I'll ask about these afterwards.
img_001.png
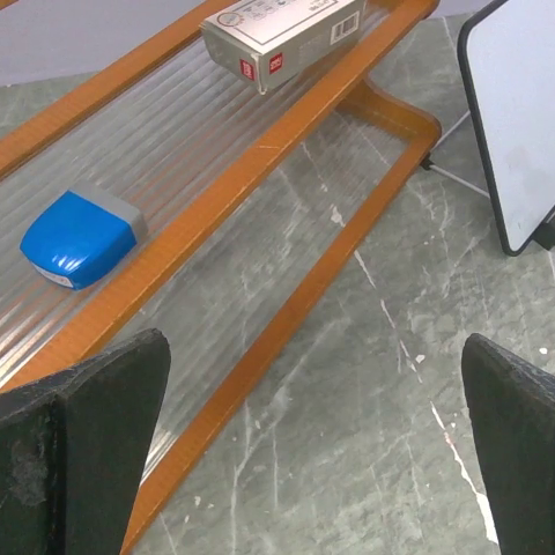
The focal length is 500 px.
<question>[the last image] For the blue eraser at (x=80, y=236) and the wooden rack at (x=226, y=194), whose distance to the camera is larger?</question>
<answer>The wooden rack.</answer>
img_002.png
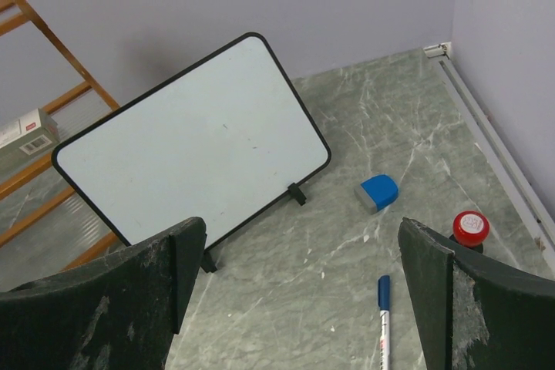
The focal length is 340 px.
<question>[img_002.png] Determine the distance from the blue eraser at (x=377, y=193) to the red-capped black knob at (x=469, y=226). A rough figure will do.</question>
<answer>5 inches.</answer>
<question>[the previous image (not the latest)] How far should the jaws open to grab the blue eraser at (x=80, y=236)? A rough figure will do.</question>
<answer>2 inches.</answer>
